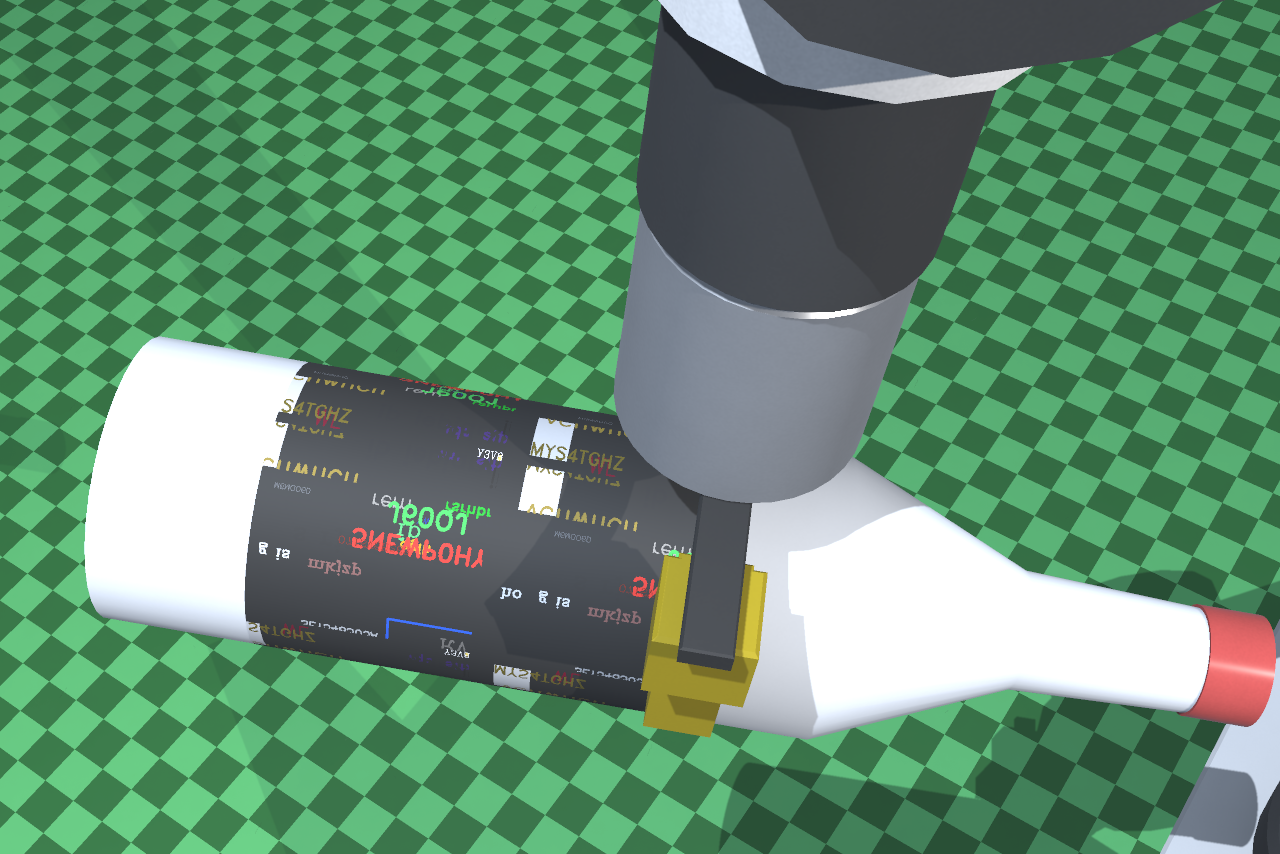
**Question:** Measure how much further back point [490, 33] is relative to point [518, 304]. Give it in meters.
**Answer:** 0.34 m

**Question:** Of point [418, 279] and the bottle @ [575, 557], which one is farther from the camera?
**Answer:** Point [418, 279]

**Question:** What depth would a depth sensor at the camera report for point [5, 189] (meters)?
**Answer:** 2.30 m

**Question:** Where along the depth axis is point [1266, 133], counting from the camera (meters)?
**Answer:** 2.23 m

